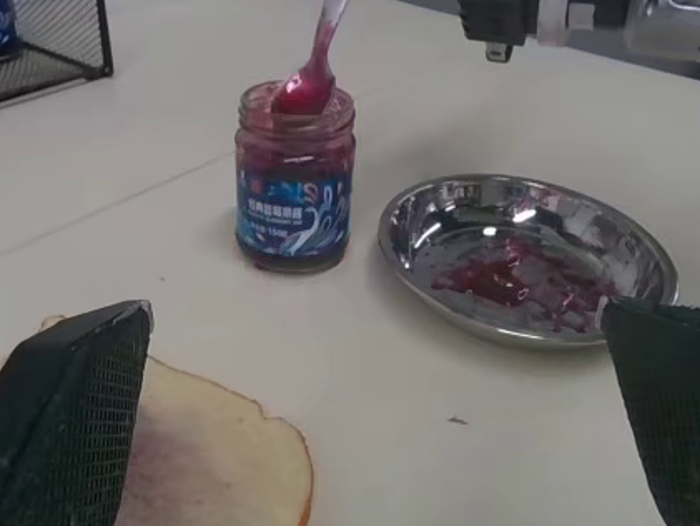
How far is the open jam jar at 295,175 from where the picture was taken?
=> 11.6 inches
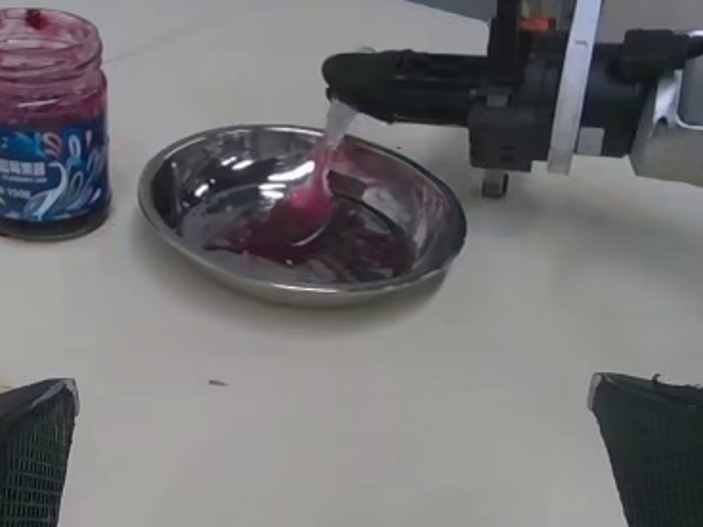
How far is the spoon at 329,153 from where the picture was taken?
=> 14.6 inches
